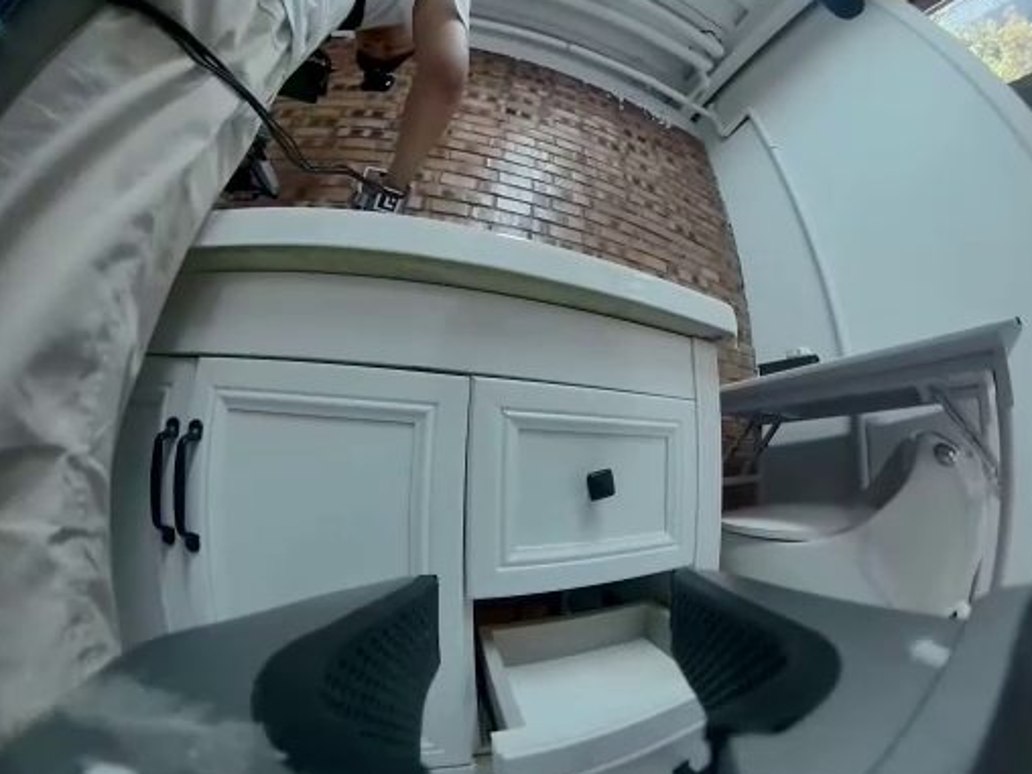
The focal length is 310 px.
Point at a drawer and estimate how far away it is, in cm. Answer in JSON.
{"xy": [539, 533], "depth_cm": 30.1}
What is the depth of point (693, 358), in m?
0.392
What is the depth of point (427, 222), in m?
0.258
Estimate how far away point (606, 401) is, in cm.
33.8
